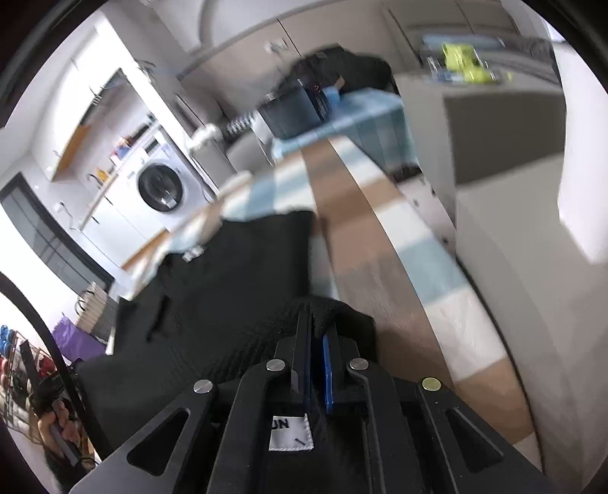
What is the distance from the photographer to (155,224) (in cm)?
208.3

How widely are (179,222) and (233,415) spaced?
2.459 metres

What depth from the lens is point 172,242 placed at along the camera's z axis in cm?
55.1

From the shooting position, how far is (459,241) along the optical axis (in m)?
0.182

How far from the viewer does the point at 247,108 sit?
6.646 ft

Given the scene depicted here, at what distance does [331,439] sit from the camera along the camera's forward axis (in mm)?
114

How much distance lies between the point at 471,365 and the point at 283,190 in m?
0.399

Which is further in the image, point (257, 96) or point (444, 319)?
point (257, 96)

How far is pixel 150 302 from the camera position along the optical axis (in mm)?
385

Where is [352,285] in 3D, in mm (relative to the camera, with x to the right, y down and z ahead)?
(40, 23, 223)

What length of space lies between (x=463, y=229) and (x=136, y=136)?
2.566m

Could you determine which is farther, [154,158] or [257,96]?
[257,96]

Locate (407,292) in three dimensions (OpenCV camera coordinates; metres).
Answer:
(0.084, 0.027, 0.192)

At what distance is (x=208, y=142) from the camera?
1.425 meters

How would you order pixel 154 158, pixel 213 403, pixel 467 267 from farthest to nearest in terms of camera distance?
pixel 154 158 > pixel 467 267 > pixel 213 403

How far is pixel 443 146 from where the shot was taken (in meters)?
0.443

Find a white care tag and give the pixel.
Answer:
(291, 433)

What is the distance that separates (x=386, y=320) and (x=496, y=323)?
97mm
